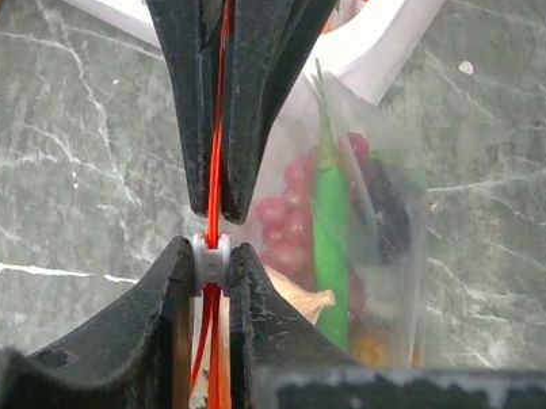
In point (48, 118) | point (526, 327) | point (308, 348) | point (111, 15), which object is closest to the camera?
point (308, 348)

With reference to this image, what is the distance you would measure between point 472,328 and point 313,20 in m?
0.28

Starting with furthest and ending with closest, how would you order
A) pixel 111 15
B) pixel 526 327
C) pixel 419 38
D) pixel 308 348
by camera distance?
pixel 111 15
pixel 419 38
pixel 526 327
pixel 308 348

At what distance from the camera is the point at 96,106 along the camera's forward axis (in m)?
0.47

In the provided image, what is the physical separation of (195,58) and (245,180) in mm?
32

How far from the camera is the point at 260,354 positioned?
3.14 inches

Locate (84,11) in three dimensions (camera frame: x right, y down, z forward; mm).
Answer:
(-168, -172, 505)

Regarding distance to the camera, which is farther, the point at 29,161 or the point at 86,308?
the point at 29,161

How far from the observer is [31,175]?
1.537ft

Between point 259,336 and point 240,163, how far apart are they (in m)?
0.06

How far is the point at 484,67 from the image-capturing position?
40.7 centimetres

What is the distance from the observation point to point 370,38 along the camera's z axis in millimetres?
273

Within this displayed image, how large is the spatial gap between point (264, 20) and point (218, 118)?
2.6 centimetres

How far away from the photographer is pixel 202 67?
0.418ft

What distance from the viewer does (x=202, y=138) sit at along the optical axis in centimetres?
13.6

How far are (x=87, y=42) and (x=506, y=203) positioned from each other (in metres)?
0.36

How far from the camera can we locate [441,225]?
1.256 feet

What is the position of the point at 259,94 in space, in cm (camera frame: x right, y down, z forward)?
(-0.3, -2.4, 12.9)

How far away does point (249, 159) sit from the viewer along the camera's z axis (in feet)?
0.46

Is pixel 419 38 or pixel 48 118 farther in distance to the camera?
pixel 48 118

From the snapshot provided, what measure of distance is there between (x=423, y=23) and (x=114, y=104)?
0.808 feet

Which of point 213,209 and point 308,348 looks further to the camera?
point 213,209

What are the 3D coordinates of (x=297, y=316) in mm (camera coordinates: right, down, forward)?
(4, 19, 98)
